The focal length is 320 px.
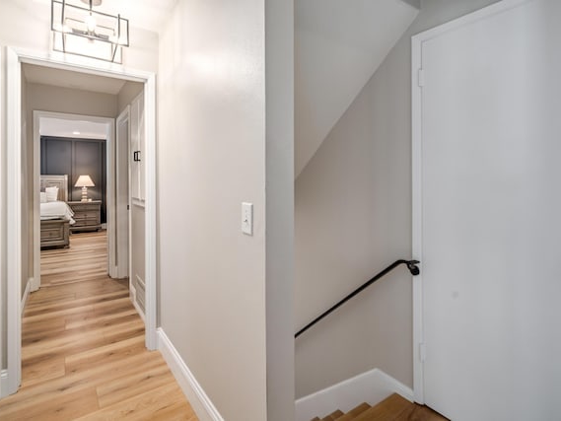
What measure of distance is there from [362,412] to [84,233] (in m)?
8.23

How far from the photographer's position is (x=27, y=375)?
7.03 feet

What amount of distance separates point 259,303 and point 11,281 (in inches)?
69.2

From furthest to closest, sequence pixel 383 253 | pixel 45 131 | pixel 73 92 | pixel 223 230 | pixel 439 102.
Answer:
1. pixel 45 131
2. pixel 73 92
3. pixel 383 253
4. pixel 439 102
5. pixel 223 230

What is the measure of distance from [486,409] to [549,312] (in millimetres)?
641

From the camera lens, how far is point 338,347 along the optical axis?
97.3 inches

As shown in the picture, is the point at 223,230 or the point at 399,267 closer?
the point at 223,230

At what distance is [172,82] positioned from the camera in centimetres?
214

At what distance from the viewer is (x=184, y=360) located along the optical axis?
202 cm

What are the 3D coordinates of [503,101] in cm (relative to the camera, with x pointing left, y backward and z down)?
(-107, -161, -53)

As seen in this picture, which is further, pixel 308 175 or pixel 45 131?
pixel 45 131

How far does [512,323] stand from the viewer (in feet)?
5.31

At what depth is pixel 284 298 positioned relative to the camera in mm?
1213

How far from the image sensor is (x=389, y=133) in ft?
7.01

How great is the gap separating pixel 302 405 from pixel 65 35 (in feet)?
9.72

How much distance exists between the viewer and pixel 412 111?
6.50 ft

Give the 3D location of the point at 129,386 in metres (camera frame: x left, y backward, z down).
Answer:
(0.97, -2.06, 1.14)

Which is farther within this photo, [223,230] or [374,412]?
[374,412]

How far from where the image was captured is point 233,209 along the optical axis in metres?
1.37

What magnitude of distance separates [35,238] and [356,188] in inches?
152

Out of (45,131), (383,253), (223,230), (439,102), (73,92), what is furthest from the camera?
(45,131)

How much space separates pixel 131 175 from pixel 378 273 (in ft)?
8.71

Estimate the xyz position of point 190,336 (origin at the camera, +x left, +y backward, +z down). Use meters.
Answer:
(0.54, -1.92, 0.75)
